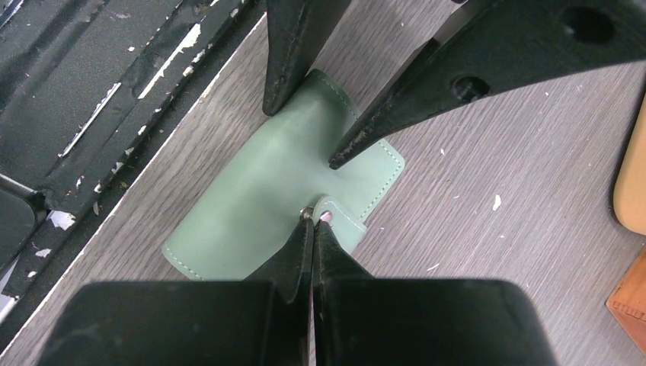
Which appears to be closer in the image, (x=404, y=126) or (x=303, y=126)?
(x=404, y=126)

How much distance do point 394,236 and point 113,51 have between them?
172 millimetres

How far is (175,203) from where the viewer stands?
0.155 meters

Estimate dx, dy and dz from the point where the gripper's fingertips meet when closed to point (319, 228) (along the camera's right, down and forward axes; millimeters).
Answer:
(3, -2, -19)

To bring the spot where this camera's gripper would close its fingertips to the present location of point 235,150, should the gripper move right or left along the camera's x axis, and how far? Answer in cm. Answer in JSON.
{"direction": "left", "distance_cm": 3.8}

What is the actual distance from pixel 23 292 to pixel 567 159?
1.113 feet

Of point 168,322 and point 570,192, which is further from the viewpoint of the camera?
point 570,192

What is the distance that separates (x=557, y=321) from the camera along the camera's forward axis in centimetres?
27.9

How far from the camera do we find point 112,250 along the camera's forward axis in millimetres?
149

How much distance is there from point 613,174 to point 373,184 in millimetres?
239

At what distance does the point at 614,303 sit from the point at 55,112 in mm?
429

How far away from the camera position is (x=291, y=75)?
0.390 feet

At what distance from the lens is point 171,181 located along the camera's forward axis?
0.502 ft

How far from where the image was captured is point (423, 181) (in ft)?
0.668

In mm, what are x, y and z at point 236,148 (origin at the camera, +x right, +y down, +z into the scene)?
(-40, -19, 161)

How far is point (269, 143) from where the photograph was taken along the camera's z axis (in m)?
0.144

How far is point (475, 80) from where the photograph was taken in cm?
7.8

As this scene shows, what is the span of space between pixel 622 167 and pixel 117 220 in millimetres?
357

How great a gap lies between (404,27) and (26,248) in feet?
0.686

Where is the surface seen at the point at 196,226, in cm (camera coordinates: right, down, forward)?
(-5.3, 1.7, 14.2)

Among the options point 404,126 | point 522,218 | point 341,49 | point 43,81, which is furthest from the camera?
point 522,218

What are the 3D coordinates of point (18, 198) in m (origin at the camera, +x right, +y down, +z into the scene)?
(-0.118, 0.005, 0.129)

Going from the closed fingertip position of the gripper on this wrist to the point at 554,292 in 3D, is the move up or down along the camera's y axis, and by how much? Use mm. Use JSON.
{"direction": "down", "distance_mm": 69}

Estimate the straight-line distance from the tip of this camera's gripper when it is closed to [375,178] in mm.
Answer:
43

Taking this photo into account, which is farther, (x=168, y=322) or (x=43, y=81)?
(x=43, y=81)

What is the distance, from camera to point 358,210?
165mm

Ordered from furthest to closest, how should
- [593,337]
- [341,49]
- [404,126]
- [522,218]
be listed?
1. [593,337]
2. [522,218]
3. [341,49]
4. [404,126]
